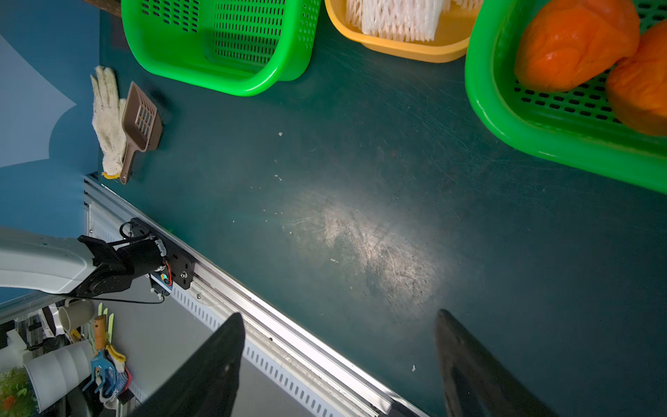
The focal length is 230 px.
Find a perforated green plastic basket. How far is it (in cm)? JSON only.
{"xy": [230, 47], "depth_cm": 36.1}
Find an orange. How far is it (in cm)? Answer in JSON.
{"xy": [580, 35], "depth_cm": 15.8}
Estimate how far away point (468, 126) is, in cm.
25.2
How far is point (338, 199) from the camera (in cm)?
32.5
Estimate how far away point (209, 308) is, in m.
0.47
